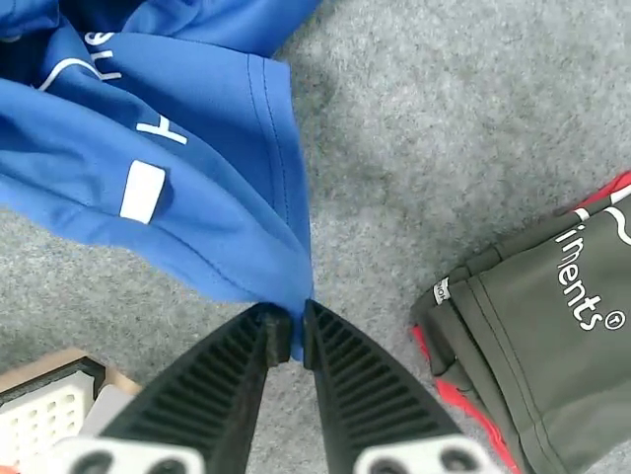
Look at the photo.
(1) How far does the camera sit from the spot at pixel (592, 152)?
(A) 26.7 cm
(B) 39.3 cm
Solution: (A) 26.7 cm
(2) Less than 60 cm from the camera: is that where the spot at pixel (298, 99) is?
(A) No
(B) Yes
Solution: (B) Yes
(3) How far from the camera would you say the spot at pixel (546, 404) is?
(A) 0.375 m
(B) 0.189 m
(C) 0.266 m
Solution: (C) 0.266 m
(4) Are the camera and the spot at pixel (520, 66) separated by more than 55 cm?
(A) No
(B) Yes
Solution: (A) No
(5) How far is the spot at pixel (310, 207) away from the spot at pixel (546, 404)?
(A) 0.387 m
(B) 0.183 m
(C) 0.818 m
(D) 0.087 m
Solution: (B) 0.183 m
